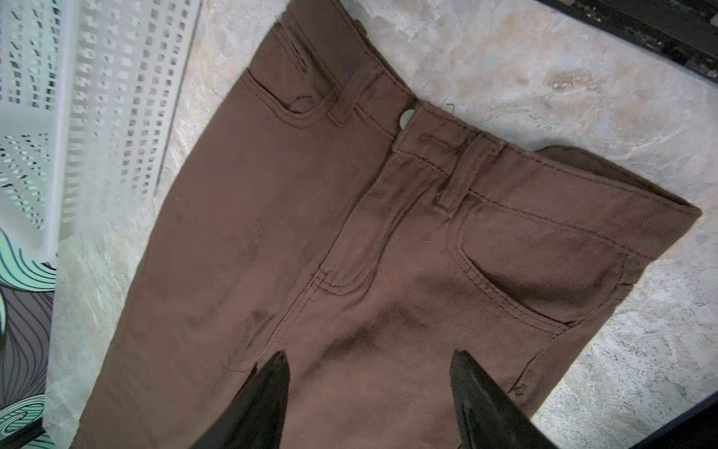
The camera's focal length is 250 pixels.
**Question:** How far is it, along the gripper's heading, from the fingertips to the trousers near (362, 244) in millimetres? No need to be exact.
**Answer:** ~105 mm

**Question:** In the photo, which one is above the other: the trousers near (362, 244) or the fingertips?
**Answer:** the trousers near (362, 244)

